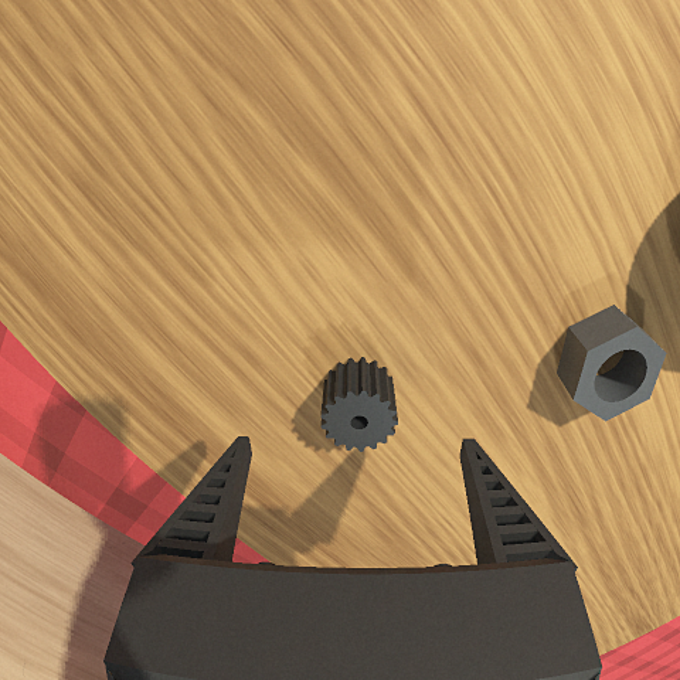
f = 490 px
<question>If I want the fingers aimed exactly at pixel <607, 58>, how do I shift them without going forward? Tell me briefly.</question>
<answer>Approximately 87 millimeters right and 119 millimeters up.</answer>
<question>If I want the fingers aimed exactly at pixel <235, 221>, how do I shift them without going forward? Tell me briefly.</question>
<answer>Approximately 43 millimeters left and 54 millimeters up.</answer>
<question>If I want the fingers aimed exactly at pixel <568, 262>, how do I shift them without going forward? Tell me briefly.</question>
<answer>Approximately 81 millimeters right and 41 millimeters up.</answer>
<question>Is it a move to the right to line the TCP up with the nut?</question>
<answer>Yes.</answer>
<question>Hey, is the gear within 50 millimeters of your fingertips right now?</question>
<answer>Yes.</answer>
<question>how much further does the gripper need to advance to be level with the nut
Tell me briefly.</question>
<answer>Approximately 44 millimeters.</answer>
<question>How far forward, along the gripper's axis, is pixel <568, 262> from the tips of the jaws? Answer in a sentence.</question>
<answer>I'd say 55 millimeters.</answer>
